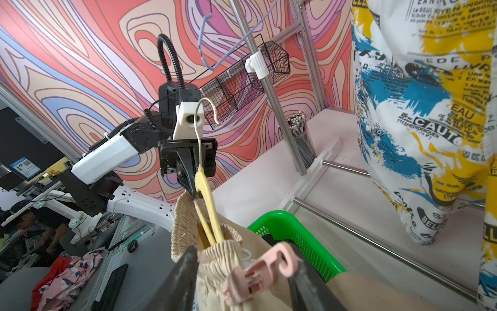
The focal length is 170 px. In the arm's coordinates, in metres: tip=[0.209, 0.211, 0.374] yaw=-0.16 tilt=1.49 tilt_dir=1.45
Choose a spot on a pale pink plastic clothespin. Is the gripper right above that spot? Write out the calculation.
Pale pink plastic clothespin: pixel (259, 282)
Going straight down, the gripper lands at: (251, 268)
Gap right in the picture: about 0.002 m
Gap up in the picture: about -0.004 m
Picture right, in the arm's axes = (cos(yaw), sin(yaw)) = (cos(-0.16), sin(-0.16)) = (0.987, -0.159)
Picture up, in the arm's axes = (-sin(yaw), cos(yaw)) = (0.159, 0.987)
Move = gap right * picture right + gap up * picture up = 0.002 * (0.987, -0.159) + (-0.004) * (0.159, 0.987) = (0.001, -0.004) m
Goal = tip + move = (0.209, 0.211) + (0.001, -0.004) = (0.210, 0.207) m
Length of the move = sqrt(0.001^2 + (-0.004)^2) = 0.004 m
Lined up (within 0.02 m)? 0.004 < 0.02, so yes
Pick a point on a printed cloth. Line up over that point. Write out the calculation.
Printed cloth: pixel (425, 51)
Going straight down, the gripper lands at: (251, 268)
Gap right in the picture: about 0.227 m
Gap up in the picture: about 0.176 m
Picture right, in the arm's axes = (cos(yaw), sin(yaw)) = (cos(-0.16), sin(-0.16)) = (0.987, -0.159)
Picture up, in the arm's axes = (-sin(yaw), cos(yaw)) = (0.159, 0.987)
Move = gap right * picture right + gap up * picture up = 0.227 * (0.987, -0.159) + 0.176 * (0.159, 0.987) = (0.252, 0.138) m
Goal = tip + move = (0.209, 0.211) + (0.252, 0.138) = (0.461, 0.349) m
Length of the move = sqrt(0.252^2 + 0.138^2) = 0.287 m
Lined up already (within 0.02 m)? 0.287 >= 0.02, so no
